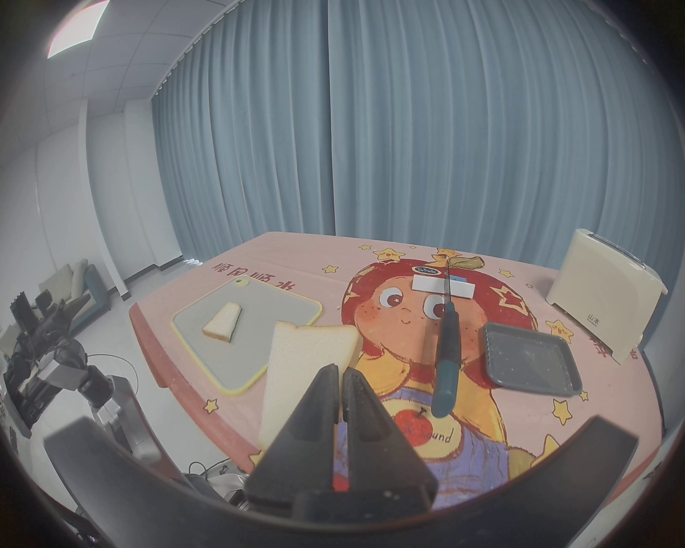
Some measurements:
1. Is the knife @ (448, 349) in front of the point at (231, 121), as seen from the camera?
Yes
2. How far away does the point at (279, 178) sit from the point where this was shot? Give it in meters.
About 1.199 meters
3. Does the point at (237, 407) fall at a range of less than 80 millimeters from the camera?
No
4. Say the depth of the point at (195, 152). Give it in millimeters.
About 1405 millimeters
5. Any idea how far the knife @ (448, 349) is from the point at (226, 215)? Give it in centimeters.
About 204.1 centimeters
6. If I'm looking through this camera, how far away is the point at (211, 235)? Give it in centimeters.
About 191.4 centimeters
